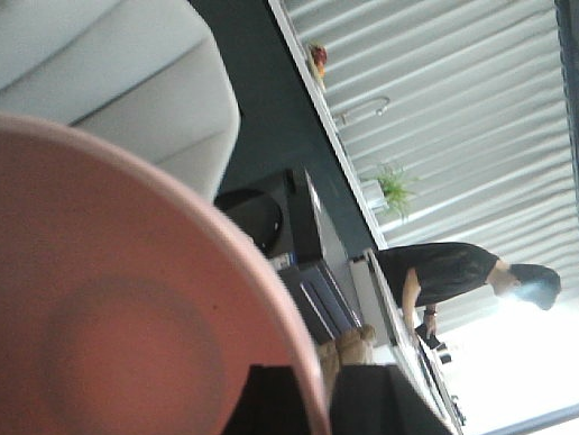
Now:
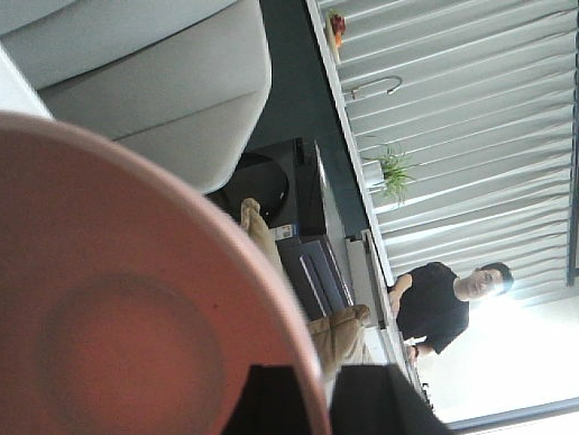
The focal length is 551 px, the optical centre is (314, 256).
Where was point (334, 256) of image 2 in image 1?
[335, 280]
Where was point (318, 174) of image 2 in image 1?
[310, 201]
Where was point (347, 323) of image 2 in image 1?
[353, 344]
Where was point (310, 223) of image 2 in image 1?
[306, 249]
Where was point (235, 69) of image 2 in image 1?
[200, 111]
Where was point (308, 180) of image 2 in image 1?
[301, 208]
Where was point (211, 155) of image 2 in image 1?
hidden
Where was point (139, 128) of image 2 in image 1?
hidden
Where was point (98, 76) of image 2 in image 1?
hidden
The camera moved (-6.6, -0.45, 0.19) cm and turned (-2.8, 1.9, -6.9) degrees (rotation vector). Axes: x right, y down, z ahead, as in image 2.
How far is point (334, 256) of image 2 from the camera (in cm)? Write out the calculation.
Same point in image 1: (335, 280)
Lens distortion: small
Corrected for the turn = (335, 280) rotated by (2.8, -1.9, 6.9) degrees = (315, 254)
Disparity in x = 315 - 334 = -19 px
Pixels from centre = 315 - 314 = 1 px
Depth = (focal length * move right - pixels from centre * move ahead) / disparity = (551 * (-6.6) - 1 * 0.19) / (-19) = (-3636.6 - 0.19) / (-19) = -3636.79 / (-19) = 191.4 cm
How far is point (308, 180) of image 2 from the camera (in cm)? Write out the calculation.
Same point in image 1: (301, 208)
Lens distortion: small
Corrected for the turn = (301, 208) rotated by (2.8, -1.9, 6.9) degrees = (290, 178)
Disparity in x = 290 - 308 = -18 px
Pixels from centre = 290 - 314 = -24 px
Depth = (focal length * move right - pixels from centre * move ahead) / disparity = (551 * (-6.6) - (-24) * 0.19) / (-18) = (-3636.6 - (-4.56)) / (-18) = -3632.04 / (-18) = 201.8 cm
